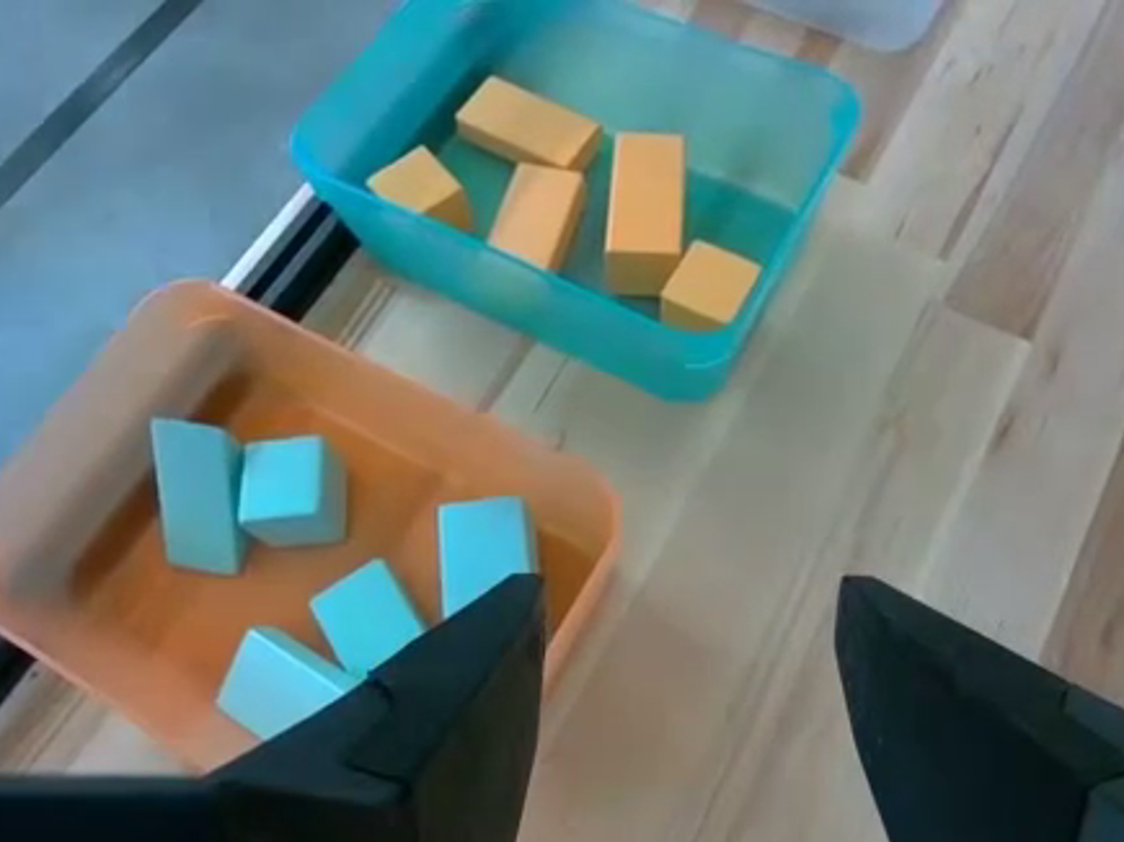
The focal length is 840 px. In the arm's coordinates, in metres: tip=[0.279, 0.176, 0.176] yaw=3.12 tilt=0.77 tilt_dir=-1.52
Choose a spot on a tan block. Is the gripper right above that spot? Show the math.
Tan block: pixel (649, 156)
Going straight down, the gripper lands at: (700, 758)
Gap right in the image ≈ -0.013 m
Gap up in the image ≈ 0.230 m
Image right, in the arm's axes = (cos(yaw), sin(yaw)) = (cos(3.12), sin(3.12)) = (-1.000, 0.022)
Image up, in the arm's axes = (-sin(yaw), cos(yaw)) = (-0.022, -1.000)
Move = gap right · image right + gap up · image up = -0.013 · (-1.000, 0.022) + 0.230 · (-0.022, -1.000) = (0.008, -0.230) m
Goal = tip + move = (0.279, 0.176) + (0.008, -0.230) = (0.287, -0.054) m
Distance to move = √(0.008² + (-0.230)²) = 0.230 m
Lined up (within 0.02 m)? 0.230 ≥ 0.02, so no
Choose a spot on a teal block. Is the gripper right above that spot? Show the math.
Teal block: pixel (195, 453)
Going straight down, the gripper lands at: (700, 758)
Gap right in the image ≈ -0.174 m
Gap up in the image ≈ 0.098 m
Image right, in the arm's axes = (cos(yaw), sin(yaw)) = (cos(3.12), sin(3.12)) = (-1.000, 0.022)
Image up, in the arm's axes = (-sin(yaw), cos(yaw)) = (-0.022, -1.000)
Move = gap right · image right + gap up · image up = -0.174 · (-1.000, 0.022) + 0.098 · (-0.022, -1.000) = (0.172, -0.102) m
Goal = tip + move = (0.279, 0.176) + (0.172, -0.102) = (0.451, 0.074) m
Distance to move = √(0.172² + (-0.102)²) = 0.200 m
Lined up (within 0.02 m)? 0.200 ≥ 0.02, so no
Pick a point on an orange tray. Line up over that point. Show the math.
Orange tray: pixel (58, 569)
Going straight down, the gripper lands at: (700, 758)
Gap right in the image ≈ -0.226 m
Gap up in the image ≈ 0.062 m
Image right, in the arm's axes = (cos(yaw), sin(yaw)) = (cos(3.12), sin(3.12)) = (-1.000, 0.022)
Image up, in the arm's axes = (-sin(yaw), cos(yaw)) = (-0.022, -1.000)
Move = gap right · image right + gap up · image up = -0.226 · (-1.000, 0.022) + 0.062 · (-0.022, -1.000) = (0.225, -0.067) m
Goal = tip + move = (0.279, 0.176) + (0.225, -0.067) = (0.504, 0.109) m
Distance to move = √(0.225² + (-0.067)²) = 0.235 m
Lined up before the move (within 0.02 m)? 0.235 ≥ 0.02, so no
